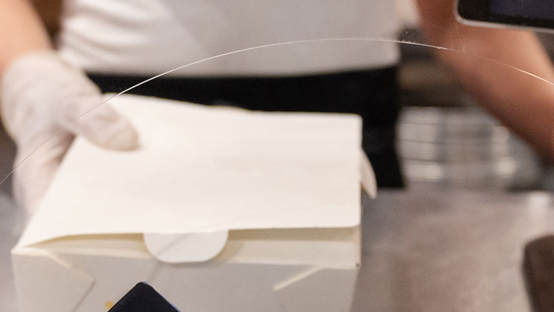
Query: Tell me the distance from the camera to pixel (289, 253).
(1) 50.5cm (2) 116.1cm (3) 176.1cm (4) 76.6cm
Result: (1) 50.5cm
Query: Tell me the distance from the viewpoint to the white takeout box.
(1) 23.7cm (2) 49.9cm (3) 72.4cm (4) 34.4cm
Result: (2) 49.9cm
Query: Report the depth value at pixel (40, 257).
(1) 49.6cm (2) 23.2cm
Result: (1) 49.6cm
Query: If I'm looking through this camera, how far away is pixel (472, 30)?
(1) 44.1cm (2) 86.9cm
Result: (1) 44.1cm
Query: what's the real distance the white takeout box at (201, 229) to pixel (180, 203)
Result: 1.6cm.
